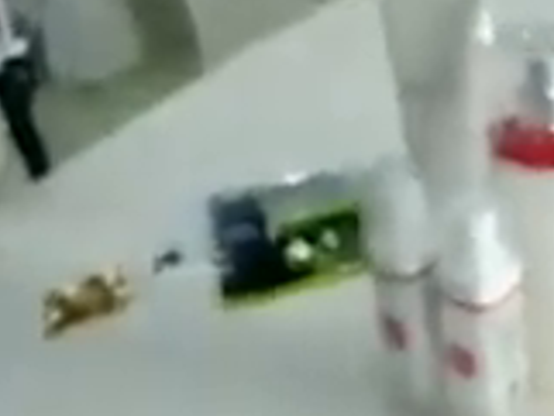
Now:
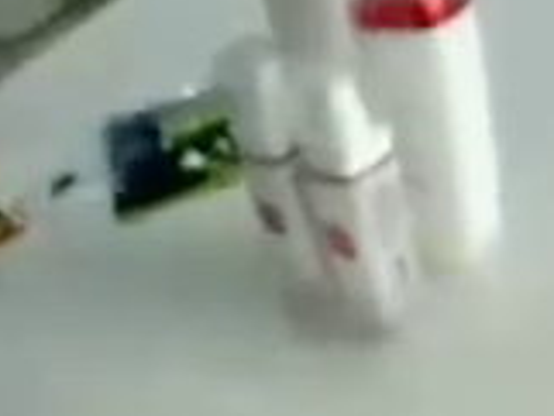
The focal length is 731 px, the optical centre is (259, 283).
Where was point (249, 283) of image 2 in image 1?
[356, 385]
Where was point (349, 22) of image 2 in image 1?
[488, 152]
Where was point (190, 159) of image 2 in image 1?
[297, 250]
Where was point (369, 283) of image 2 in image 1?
[484, 402]
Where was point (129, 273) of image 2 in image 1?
[233, 360]
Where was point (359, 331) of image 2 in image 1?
out of view
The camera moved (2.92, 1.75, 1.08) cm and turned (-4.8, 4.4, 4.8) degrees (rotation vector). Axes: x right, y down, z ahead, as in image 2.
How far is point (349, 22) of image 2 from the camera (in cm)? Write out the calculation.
In image 1: (488, 152)
Lens distortion: too large to triangulate
Depth ≈ 26.8 cm
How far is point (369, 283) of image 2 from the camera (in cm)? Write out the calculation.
In image 1: (484, 402)
Lens distortion: too large to triangulate
Depth ≈ 28.1 cm
